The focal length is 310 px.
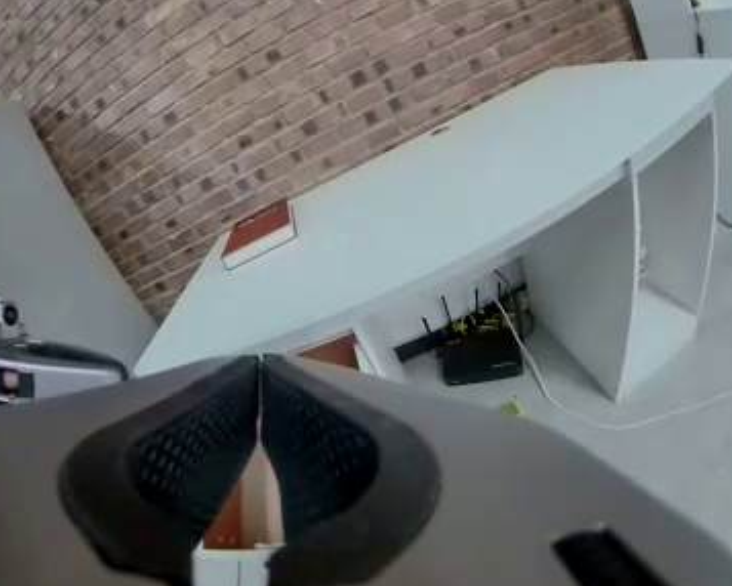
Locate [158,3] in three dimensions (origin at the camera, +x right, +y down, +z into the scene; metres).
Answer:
(-0.546, -0.820, 0.492)

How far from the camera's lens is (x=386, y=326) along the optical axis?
3.666 feet

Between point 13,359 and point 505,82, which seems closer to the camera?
point 13,359

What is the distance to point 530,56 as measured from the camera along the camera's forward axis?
0.829m

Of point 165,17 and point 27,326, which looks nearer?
point 27,326

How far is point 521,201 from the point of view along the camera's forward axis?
15.98 inches

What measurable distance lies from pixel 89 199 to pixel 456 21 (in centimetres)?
135.5

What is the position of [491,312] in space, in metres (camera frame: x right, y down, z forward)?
(0.460, 0.081, 1.200)

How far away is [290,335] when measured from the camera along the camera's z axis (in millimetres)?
396

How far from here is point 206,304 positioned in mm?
540

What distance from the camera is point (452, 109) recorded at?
0.867m

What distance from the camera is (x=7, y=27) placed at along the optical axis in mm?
316

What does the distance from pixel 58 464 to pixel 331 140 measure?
0.932m

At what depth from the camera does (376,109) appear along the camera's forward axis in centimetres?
81.9

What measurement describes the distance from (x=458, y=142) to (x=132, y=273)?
1.128m

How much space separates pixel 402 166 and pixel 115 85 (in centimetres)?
89.8

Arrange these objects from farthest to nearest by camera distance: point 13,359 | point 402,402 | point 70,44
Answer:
point 70,44
point 13,359
point 402,402

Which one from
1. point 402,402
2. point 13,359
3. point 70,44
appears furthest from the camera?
point 70,44

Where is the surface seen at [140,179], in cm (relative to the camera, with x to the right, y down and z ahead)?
(-70.4, -33.7, 75.7)

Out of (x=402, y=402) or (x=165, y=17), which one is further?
(x=165, y=17)

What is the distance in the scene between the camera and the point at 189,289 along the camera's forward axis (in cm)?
62.5

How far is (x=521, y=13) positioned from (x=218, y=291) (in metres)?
1.215

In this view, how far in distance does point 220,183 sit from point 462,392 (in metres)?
1.023
